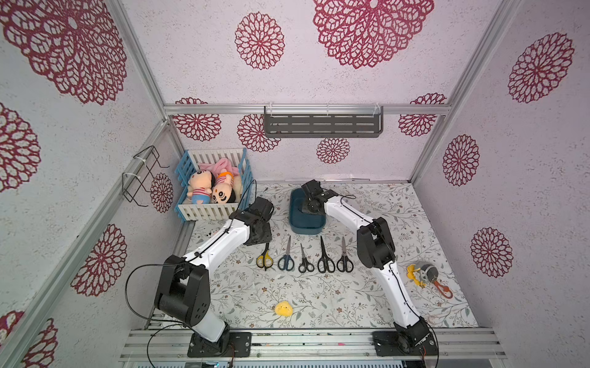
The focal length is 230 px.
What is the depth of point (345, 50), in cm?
81.4
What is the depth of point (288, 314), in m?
0.809
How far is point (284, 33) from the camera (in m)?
0.773
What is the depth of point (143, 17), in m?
0.733
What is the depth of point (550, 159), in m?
0.608
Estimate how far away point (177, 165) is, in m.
1.049
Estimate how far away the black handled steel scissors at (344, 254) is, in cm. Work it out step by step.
Actual span ≈ 13.9 cm
Opposite edges: (344, 239), (344, 270)
Span in pixels = 270 - 239 = 31 px
Distance = focal length × actual span / span in pixels = 230 × 13.9 / 31 = 103.1 cm
